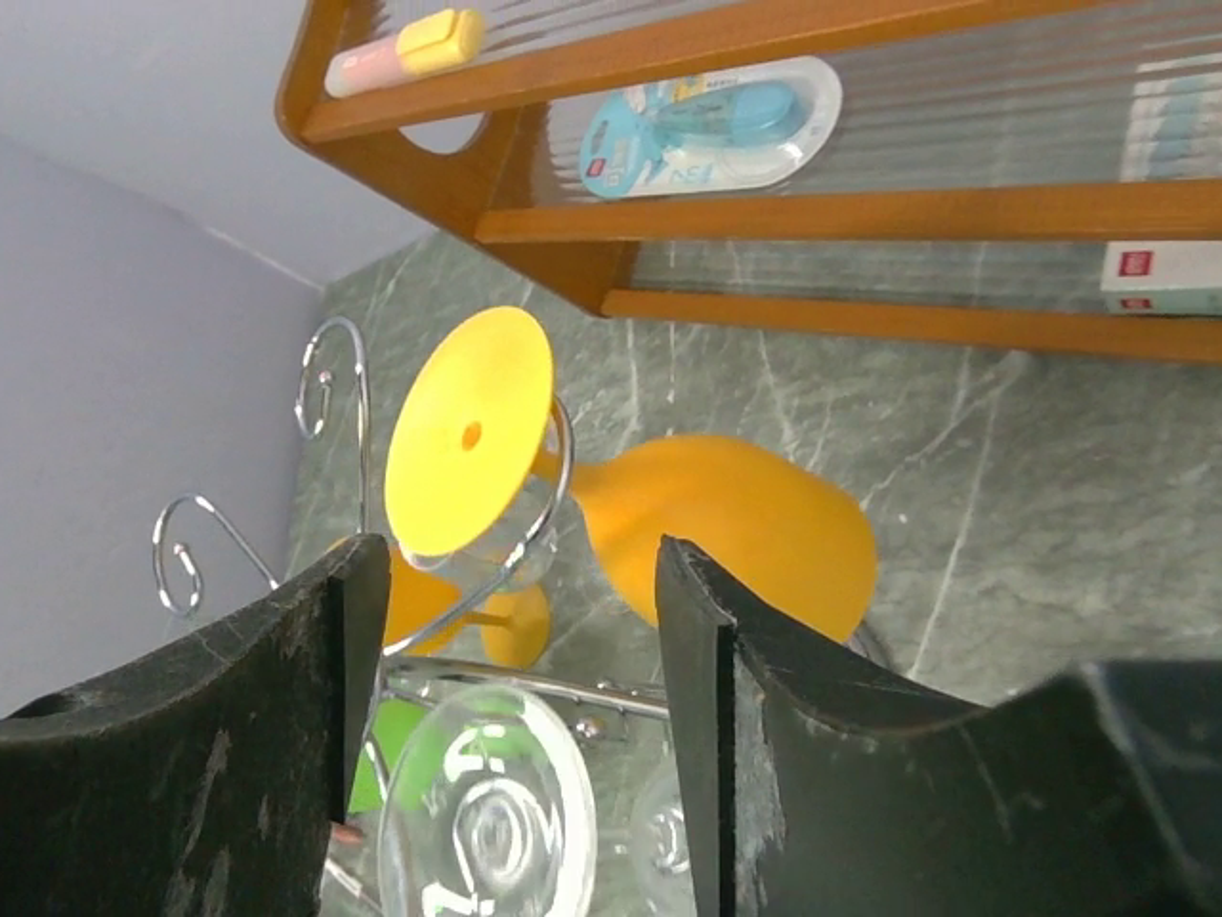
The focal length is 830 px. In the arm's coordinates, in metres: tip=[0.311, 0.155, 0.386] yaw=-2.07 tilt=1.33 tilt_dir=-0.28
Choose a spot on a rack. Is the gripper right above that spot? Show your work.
Rack: pixel (969, 163)
Going straight down, the gripper lands at: (1032, 701)
Offset right in the image ≈ 0.043 m, after correcting for the viewing angle (in raw pixels, the point is left of the landing spot)
Offset up in the image ≈ 0.238 m
Image right, in the arm's axes = (cos(yaw), sin(yaw)) = (cos(-2.07), sin(-2.07)) = (-0.479, -0.878)
Image up, in the arm's axes = (-sin(yaw), cos(yaw)) = (0.878, -0.479)
Move = offset right × image right + offset up × image up = 0.043 × (-0.479, -0.878) + 0.238 × (0.878, -0.479) = (0.188, -0.152) m
Target = tip + move = (0.311, 0.155) + (0.188, -0.152) = (0.499, 0.003) m
Distance to move = √(0.188² + (-0.152)²) = 0.242 m
Lined up (within 0.02 m)? 0.242 ≥ 0.02, so no
